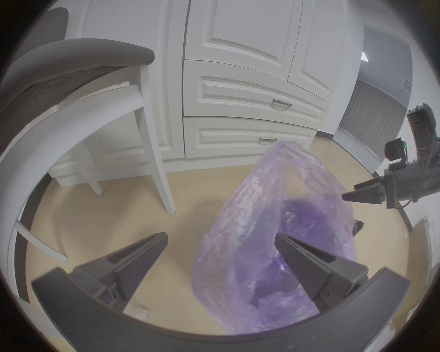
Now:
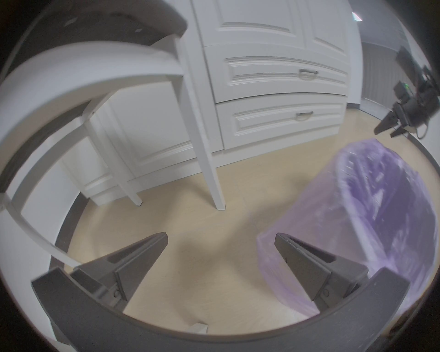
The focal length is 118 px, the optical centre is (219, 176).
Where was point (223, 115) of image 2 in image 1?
[188, 128]
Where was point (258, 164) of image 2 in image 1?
[214, 176]
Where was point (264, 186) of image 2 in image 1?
[212, 199]
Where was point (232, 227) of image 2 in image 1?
[176, 231]
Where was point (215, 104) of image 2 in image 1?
[183, 116]
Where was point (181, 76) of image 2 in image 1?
[142, 107]
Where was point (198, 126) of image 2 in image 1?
[153, 149]
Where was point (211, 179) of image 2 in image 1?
[162, 189]
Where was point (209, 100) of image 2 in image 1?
[178, 112]
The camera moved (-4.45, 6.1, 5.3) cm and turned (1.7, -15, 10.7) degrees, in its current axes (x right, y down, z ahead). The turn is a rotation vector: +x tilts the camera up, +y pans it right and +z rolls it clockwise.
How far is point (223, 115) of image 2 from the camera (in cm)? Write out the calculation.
In image 1: (188, 128)
Lens distortion: too large to triangulate
Depth ≈ 38.6 cm
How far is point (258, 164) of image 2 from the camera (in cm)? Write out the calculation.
In image 1: (214, 176)
Lens distortion: small
Without the rotation = (214, 176) rotated by (-1.7, 15, -10.7) degrees = (246, 178)
Disparity in y = 178 - 164 = 14 px
Pixels from centre = 178 - 176 = 2 px
Depth = (focal length × move down - pixels from centre × move ahead) / disparity = (118 × 6.1 - 2 × 5.3) / 14 = (719.8 - 10.6) / 14 = 709.2 / 14 = 50.7 cm
